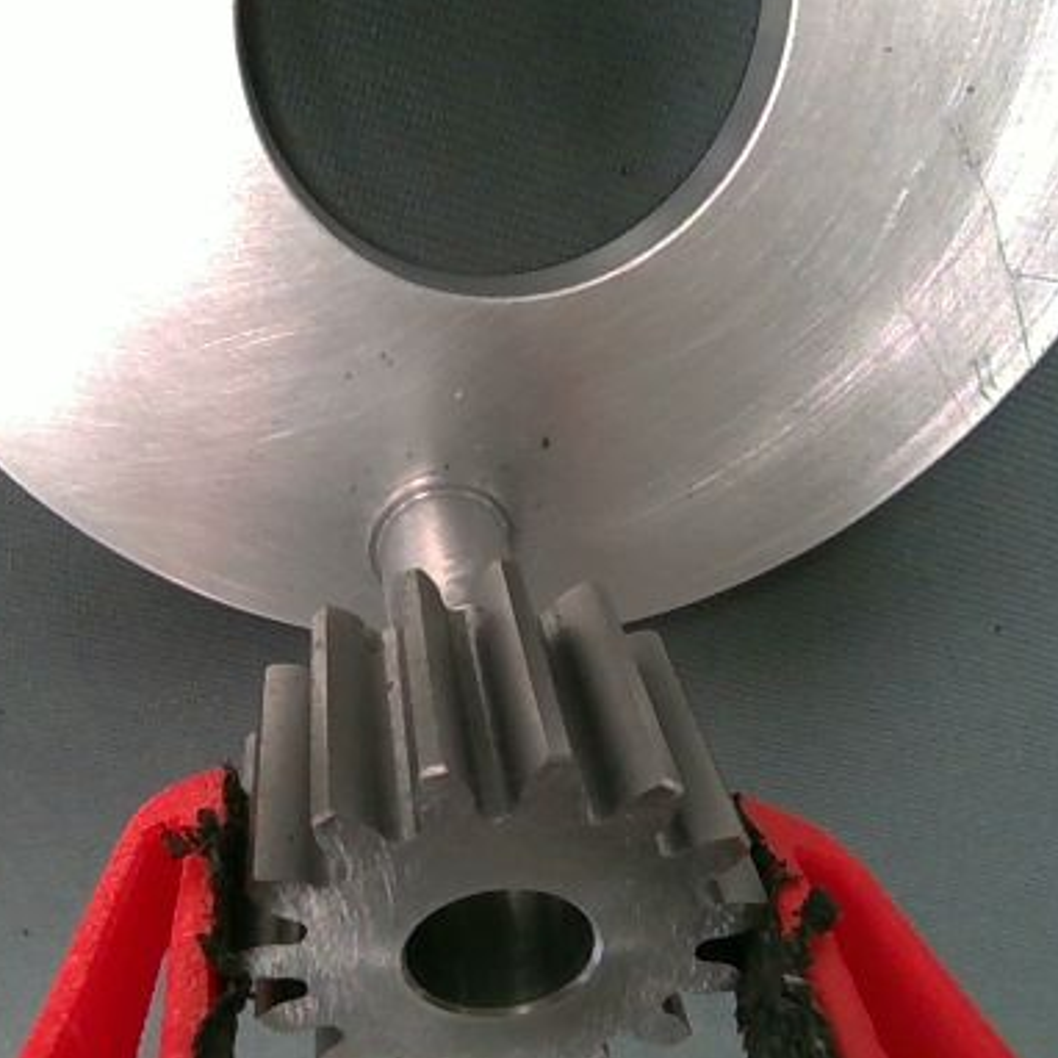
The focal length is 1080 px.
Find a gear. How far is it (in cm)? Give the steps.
Pixel: (499, 859)
Edge pixels: (253, 826), (740, 826)
Size in the image = 740 - 253 = 487 px
Physical size: about 3.6 cm
Depth = focal length * physical size / size in the image = 1080 * 3.6 / 487 = 8.0 cm
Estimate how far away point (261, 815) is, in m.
0.081
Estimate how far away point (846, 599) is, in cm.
14.1
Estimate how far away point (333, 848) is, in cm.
7.6
